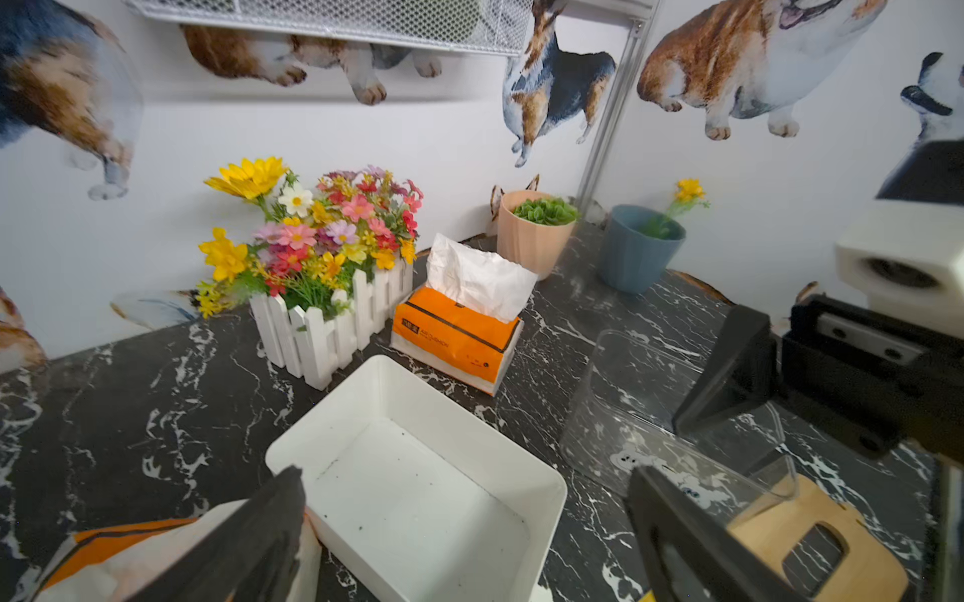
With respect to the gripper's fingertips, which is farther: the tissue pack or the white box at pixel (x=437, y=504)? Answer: The tissue pack.
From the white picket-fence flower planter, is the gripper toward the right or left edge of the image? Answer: Right.
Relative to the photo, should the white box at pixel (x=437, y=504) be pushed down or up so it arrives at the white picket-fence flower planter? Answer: Up.
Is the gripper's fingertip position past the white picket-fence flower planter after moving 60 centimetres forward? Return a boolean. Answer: True
